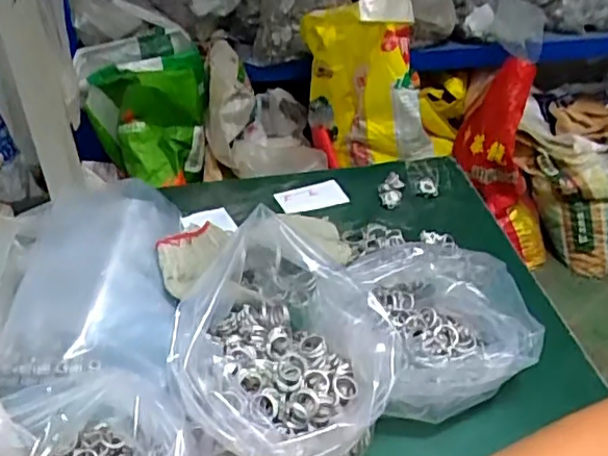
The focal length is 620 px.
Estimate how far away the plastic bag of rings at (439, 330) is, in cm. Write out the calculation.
Endpoints: (347, 269), (539, 357)
Real span ≈ 16.3 cm
Span in the image = √((539 - 347)² + (357 - 269)²) = 211 px
Distance = focal length × real span / span in the image = 620 × 16.3 / 211 = 47.9 cm
